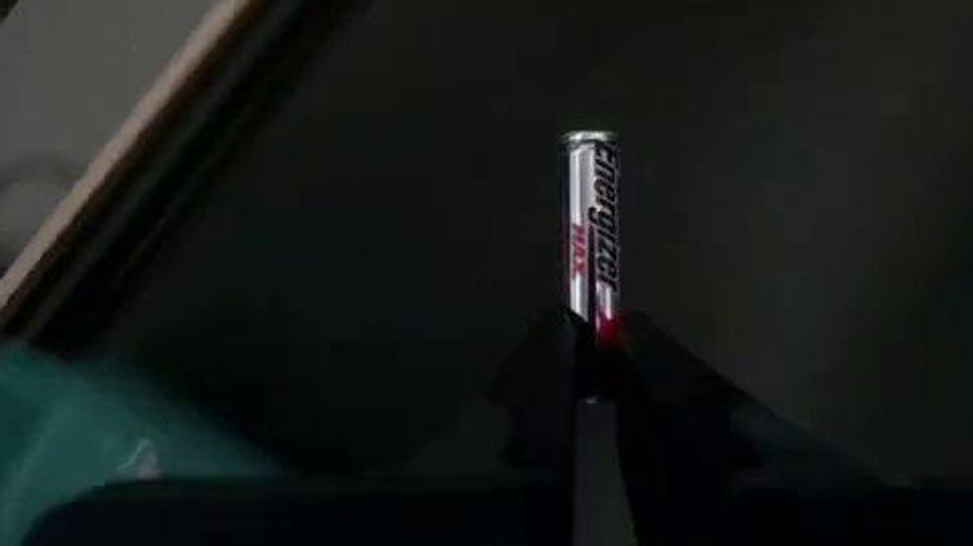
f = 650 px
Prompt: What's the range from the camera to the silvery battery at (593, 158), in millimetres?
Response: The silvery battery at (593, 158) has a depth from the camera of 104 millimetres.

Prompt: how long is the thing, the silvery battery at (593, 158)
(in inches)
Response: The longest side of the silvery battery at (593, 158) is approximately 1.3 inches.

